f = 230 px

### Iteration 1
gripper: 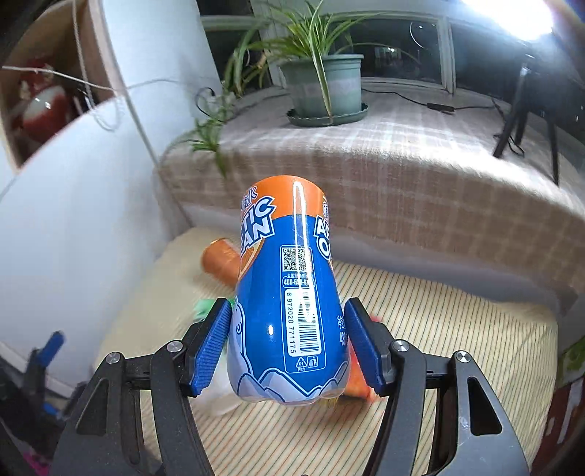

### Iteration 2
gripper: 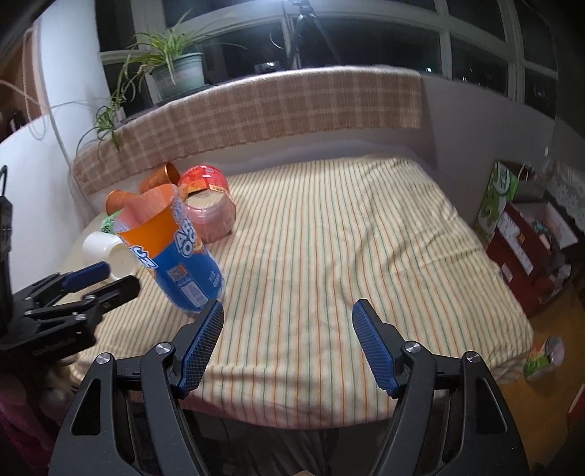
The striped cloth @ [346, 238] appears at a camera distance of twenty-seven centimetres.
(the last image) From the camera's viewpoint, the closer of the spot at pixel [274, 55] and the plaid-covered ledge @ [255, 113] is the plaid-covered ledge @ [255, 113].
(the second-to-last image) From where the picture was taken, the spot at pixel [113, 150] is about thirty-six centimetres away.
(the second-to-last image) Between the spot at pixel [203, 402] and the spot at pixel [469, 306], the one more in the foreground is the spot at pixel [203, 402].
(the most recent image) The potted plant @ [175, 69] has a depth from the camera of thirty-seven centimetres.
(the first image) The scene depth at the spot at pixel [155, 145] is forty-five centimetres.
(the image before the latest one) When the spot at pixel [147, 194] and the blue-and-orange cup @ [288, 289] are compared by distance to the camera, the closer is the blue-and-orange cup @ [288, 289].
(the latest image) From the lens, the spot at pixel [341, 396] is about fourteen centimetres away.
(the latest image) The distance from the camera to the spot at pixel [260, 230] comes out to thirty-one centimetres.
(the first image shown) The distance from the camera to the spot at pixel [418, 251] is thirty-one centimetres.
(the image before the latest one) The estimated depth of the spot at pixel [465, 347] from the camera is twenty-one centimetres.
